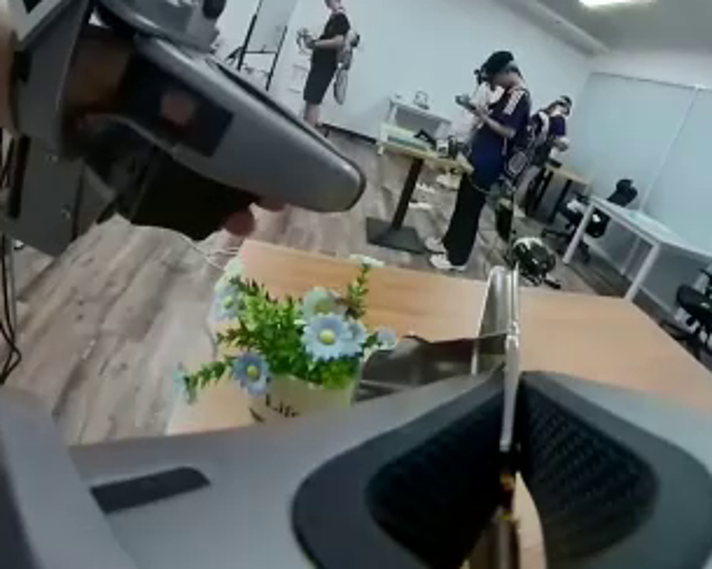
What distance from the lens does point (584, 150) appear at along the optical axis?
3768 millimetres

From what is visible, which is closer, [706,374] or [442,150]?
[706,374]

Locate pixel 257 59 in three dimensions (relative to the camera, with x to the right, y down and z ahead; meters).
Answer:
(-1.351, -2.507, 3.863)

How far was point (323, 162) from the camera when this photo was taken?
0.149 m

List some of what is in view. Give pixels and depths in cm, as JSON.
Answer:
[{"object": "plant", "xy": [290, 336], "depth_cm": 35.5}]

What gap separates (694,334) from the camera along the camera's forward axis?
1856 mm

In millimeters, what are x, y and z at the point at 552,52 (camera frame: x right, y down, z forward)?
(2554, -3338, 3718)

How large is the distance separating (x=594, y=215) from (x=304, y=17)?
4.243 meters

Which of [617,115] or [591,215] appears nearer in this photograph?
[591,215]

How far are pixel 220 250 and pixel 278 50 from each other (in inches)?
112.42

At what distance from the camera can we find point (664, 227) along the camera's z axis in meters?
2.292

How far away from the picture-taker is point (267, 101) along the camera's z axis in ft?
0.581

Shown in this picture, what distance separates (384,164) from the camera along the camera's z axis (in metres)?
3.991

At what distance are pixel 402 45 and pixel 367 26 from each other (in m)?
0.513

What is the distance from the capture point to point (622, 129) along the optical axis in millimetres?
3111

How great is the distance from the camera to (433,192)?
3674 millimetres

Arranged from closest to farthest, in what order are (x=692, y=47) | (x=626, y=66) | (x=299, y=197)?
(x=299, y=197)
(x=692, y=47)
(x=626, y=66)

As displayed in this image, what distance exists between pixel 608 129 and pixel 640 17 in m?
1.794
